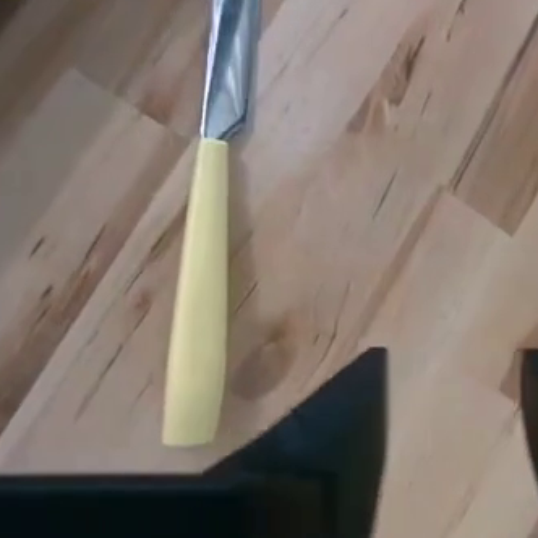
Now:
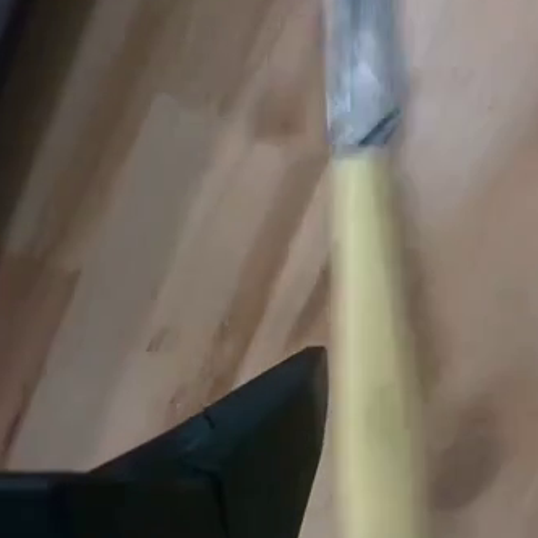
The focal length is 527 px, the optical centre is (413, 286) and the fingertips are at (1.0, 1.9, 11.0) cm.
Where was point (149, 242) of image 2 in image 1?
[43, 174]
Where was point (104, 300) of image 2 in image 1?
out of view
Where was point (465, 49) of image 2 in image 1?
[295, 89]
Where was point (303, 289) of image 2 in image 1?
[160, 226]
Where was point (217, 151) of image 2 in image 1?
[110, 119]
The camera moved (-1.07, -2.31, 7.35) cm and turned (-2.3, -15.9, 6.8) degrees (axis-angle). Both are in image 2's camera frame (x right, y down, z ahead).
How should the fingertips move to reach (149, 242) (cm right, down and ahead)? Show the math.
Same point in image 1: (43, 174)
Lens distortion: small
Without the rotation = (43, 174) rotated by (2.3, 15.9, -6.8) degrees = (218, 200)
Parallax in x = 218 - 149 = 69 px
Pixels from centre = 218 - 413 = -195 px
Depth = (focal length * move right - pixels from centre * move ahead) / parallax = (527 * (-1.07) - (-195) * 7.35) / 69 = (-563.89 - (-1433.25)) / 69 = 869.36 / 69 = 12.6 cm
Right of the camera = (x - centre x) * depth / focal length = (149 - 413) * 12.6 / 527 = -6.3 cm
Down from the camera = (y - centre y) * depth / focal length = (242 - 286) * 12.6 / 527 = -1.1 cm
From the fingertips = (right, down, depth) - fingertips = (-6.3, -1.1, 12.6) - (1.0, 1.9, 11.0) = (-7.3, -3.0, 1.6) cm
Between the fingers? no
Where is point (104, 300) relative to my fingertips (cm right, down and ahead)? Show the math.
Same point in image 1: out of view, so can't triangulate
Estimated depth ≈ 13.2 cm
Right of the camera = (x - centre x) * depth / focal length = (104 - 413) * 13.2 / 527 = -7.7 cm
Down from the camera = (y - centre y) * depth / focal length = (300 - 286) * 13.2 / 527 = 0.4 cm
From the fingertips = (right, down, depth) - fingertips = (-7.7, 0.4, 13.2) - (1.0, 1.9, 11.0) = (-8.7, -1.5, 2.2) cm
Between the fingers? no
